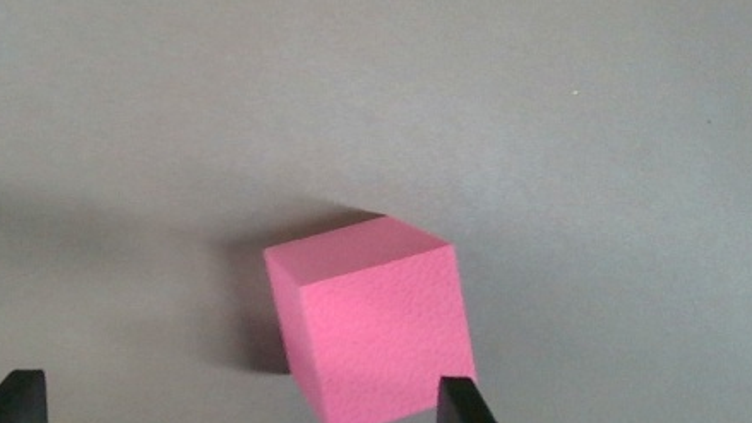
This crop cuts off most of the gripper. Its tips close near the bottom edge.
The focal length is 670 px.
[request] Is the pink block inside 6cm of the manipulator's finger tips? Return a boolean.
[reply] false
